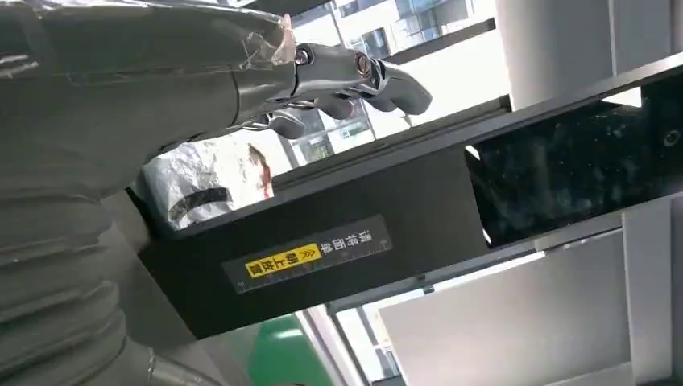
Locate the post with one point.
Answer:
(362, 233)

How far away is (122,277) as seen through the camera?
432mm

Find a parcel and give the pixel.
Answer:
(205, 181)
